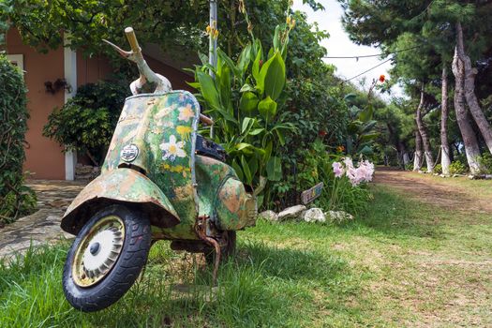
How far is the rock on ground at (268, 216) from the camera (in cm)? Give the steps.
Endpoints: (259, 216), (278, 216)
True size ≈ 22.0 cm
Size in pixels = 278 - 259 = 19 px
Focal length ≈ 430 px
Distance = focal length × true size / size in pixels = 430 × 22.0 / 19 = 497.9 cm
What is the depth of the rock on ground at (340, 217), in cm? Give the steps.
Endpoints: (325, 216), (353, 217)
True size ≈ 33.5 cm
Size in pixels = √((353 - 325)² + (217 - 216)²) = 28 px
Distance = focal length × true size / size in pixels = 430 × 33.5 / 28 = 514.5 cm
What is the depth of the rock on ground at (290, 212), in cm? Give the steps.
Endpoints: (277, 216), (306, 208)
True size ≈ 35.1 cm
Size in pixels = √((306 - 277)² + (216 - 208)²) = 30 px
Distance = focal length × true size / size in pixels = 430 × 35.1 / 30 = 503.1 cm
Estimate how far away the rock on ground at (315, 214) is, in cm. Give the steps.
Endpoints: (302, 217), (325, 218)
True size ≈ 27.1 cm
Size in pixels = √((325 - 302)² + (218 - 217)²) = 23 px
Distance = focal length × true size / size in pixels = 430 × 27.1 / 23 = 506.7 cm
